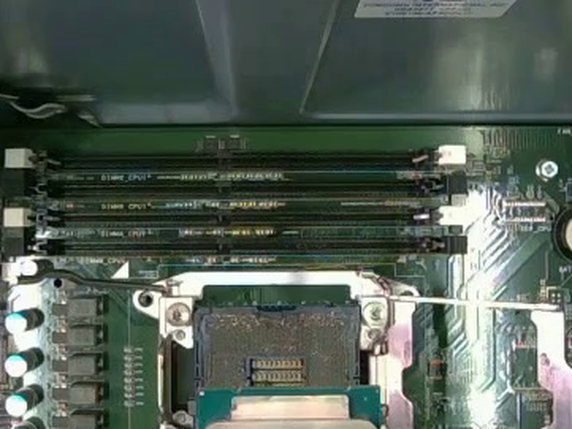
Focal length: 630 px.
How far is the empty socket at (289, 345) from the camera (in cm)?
22.4
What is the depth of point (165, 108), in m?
0.207
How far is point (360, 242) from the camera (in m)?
0.226
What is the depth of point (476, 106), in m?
0.211
